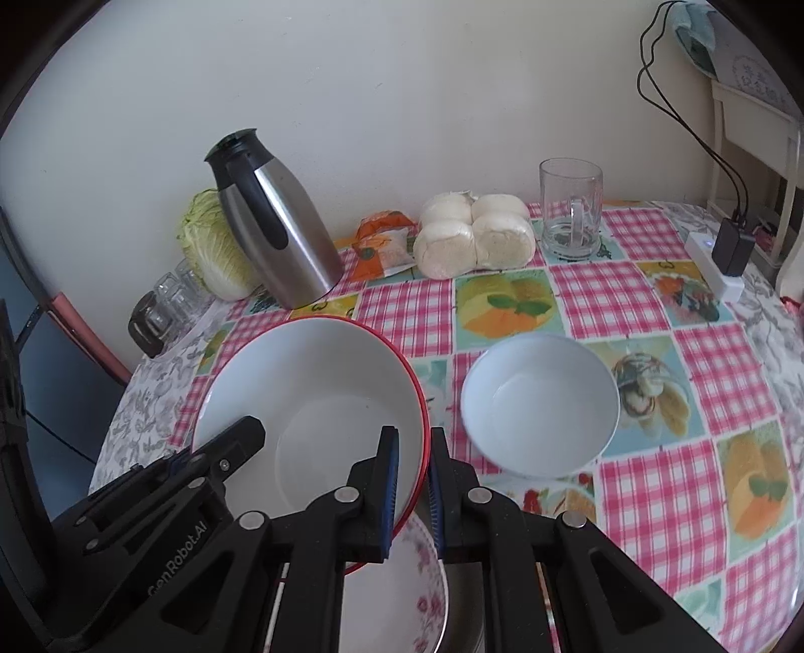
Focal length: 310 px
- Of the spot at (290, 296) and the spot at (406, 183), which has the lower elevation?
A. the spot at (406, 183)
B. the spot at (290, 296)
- B
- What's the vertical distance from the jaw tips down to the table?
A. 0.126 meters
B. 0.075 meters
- A
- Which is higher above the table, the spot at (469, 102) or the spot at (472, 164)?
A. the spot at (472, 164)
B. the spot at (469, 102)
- B
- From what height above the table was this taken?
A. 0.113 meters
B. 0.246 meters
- B
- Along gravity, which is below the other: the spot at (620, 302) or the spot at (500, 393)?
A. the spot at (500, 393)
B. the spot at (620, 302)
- B
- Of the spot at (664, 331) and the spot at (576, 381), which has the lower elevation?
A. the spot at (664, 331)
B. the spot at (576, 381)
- A
